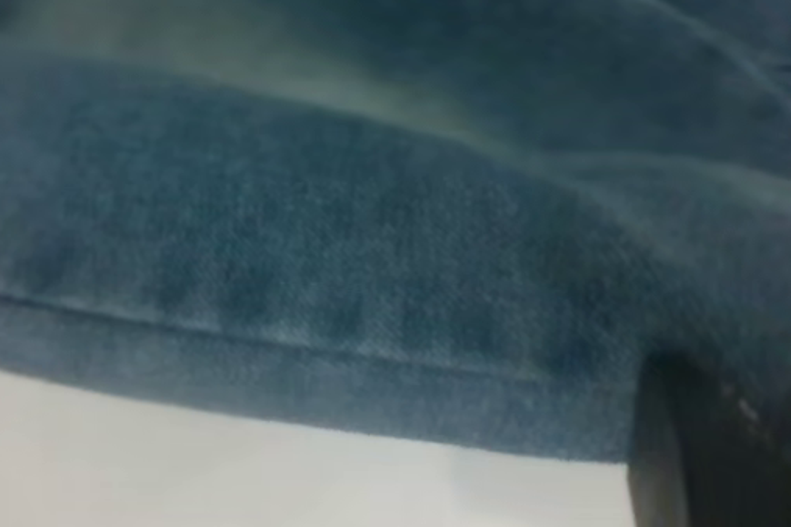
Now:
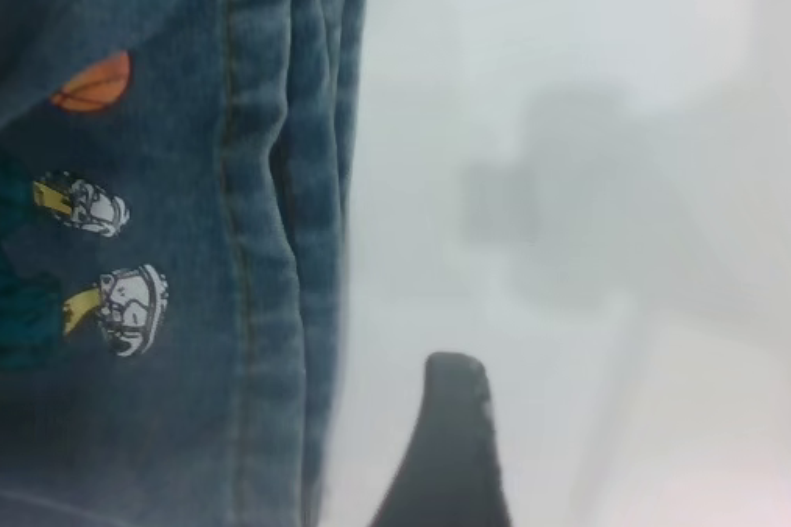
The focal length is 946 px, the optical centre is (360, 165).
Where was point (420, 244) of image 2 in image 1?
out of view
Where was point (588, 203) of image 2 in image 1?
out of view
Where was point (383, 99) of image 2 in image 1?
out of view
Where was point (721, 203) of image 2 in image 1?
out of view
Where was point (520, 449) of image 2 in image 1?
out of view
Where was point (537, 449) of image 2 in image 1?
out of view
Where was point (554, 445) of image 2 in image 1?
out of view
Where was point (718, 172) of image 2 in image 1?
out of view
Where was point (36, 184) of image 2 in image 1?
out of view
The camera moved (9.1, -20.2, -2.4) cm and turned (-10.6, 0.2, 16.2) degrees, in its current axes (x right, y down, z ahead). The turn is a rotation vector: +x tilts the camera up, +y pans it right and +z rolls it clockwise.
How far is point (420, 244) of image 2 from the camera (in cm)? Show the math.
Match in image 1: out of view, so can't triangulate
Depth: about 26.6 cm
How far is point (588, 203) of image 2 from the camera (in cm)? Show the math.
Match in image 1: out of view, so can't triangulate
Depth: about 25.8 cm
